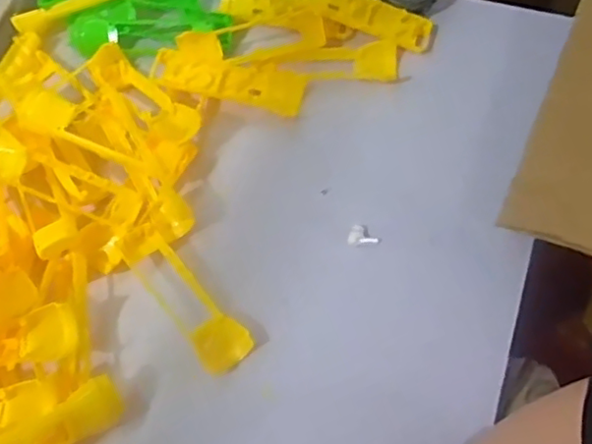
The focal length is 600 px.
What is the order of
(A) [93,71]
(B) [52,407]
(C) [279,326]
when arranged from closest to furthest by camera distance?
(B) [52,407], (C) [279,326], (A) [93,71]

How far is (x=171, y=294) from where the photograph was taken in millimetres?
600

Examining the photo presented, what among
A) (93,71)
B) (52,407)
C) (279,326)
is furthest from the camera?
(93,71)

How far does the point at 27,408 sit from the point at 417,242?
15.10 inches

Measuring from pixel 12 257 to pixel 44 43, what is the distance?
28.2cm

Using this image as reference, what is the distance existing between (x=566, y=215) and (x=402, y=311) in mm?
173

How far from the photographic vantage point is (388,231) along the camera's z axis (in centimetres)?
60.3

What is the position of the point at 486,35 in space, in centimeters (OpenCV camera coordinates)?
(21.4, -20.9, 67.9)

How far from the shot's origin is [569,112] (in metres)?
0.585

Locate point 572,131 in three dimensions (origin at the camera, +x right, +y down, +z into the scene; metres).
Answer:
(0.264, -0.087, 0.577)

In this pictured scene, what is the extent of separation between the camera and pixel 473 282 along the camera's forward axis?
22.43 inches

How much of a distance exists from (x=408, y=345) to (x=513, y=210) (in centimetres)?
16.2

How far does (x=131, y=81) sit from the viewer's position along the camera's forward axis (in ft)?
2.274

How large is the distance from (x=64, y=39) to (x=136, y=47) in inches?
3.49

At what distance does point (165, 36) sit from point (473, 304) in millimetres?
463

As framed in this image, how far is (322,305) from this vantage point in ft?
1.894

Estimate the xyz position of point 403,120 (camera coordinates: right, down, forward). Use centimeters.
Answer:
(11.5, -10.8, 64.4)

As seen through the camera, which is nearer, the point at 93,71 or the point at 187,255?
the point at 187,255

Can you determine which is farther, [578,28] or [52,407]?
[578,28]

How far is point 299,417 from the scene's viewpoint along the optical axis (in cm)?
55.4

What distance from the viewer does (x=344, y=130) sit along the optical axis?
2.130 feet

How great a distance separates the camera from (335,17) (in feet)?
2.266

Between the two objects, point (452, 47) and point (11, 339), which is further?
point (452, 47)
